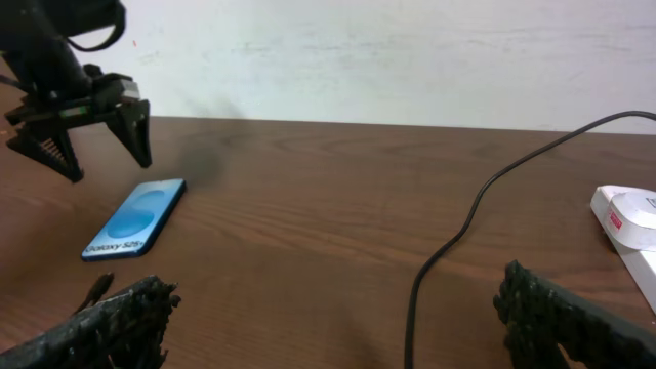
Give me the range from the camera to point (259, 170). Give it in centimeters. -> 51.5 centimeters
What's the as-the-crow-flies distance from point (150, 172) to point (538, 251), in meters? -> 0.549 meters
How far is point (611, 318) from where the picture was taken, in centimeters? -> 6.6 centimeters
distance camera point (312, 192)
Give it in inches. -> 17.7 inches
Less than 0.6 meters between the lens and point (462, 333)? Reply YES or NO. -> YES
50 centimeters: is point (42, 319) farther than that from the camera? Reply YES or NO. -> NO
